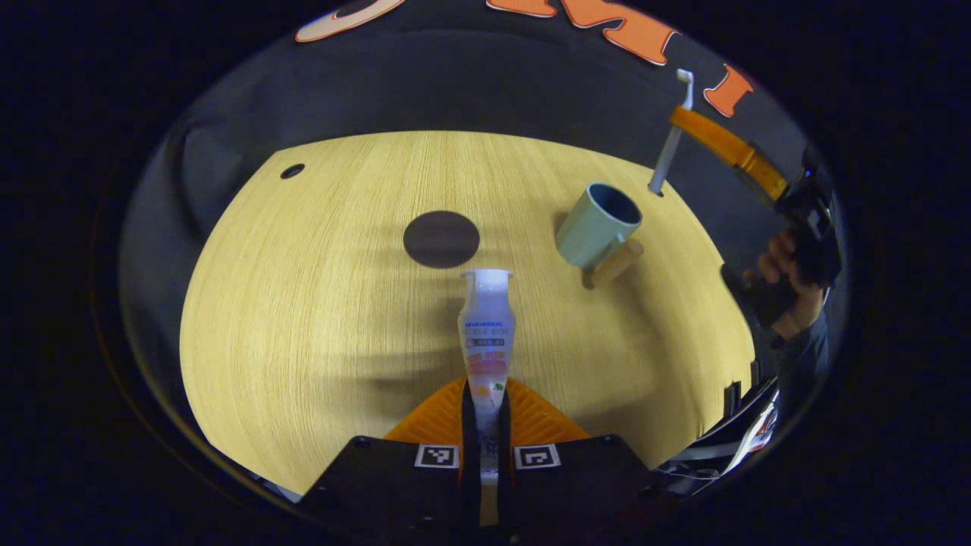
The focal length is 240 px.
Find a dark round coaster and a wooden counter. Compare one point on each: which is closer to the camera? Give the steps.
Dark round coaster: pixel (441, 240), depth ≈ 26.8 cm
Wooden counter: pixel (303, 318), depth ≈ 18.7 cm
Comparison: 18.7 < 26.8
Closer: wooden counter
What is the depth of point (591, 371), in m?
0.208
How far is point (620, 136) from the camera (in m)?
0.466
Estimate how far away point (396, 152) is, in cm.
36.0
